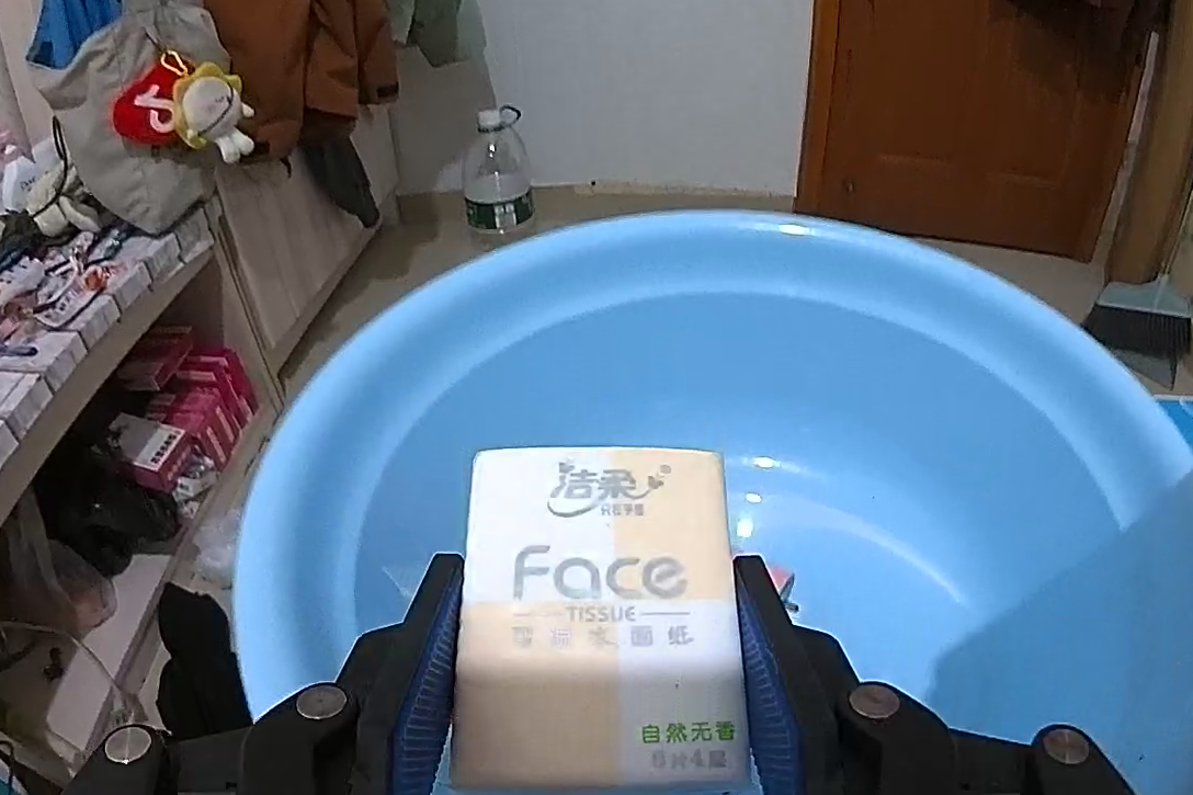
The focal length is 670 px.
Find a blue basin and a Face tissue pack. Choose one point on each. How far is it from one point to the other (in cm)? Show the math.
Blue basin: pixel (819, 359), depth ≈ 24.4 cm
Face tissue pack: pixel (600, 622), depth ≈ 10.1 cm
Offset in the image plane ≈ 9.7 cm
Depth offset = 24.4 - 10.1 = 14.3 cm
Total distance = √(offset in the image plane² + depth offset²) = √(9.7² + 14.3²) = 17.3 cm
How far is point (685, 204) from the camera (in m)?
1.57
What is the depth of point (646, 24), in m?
1.30
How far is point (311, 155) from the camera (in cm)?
109.1
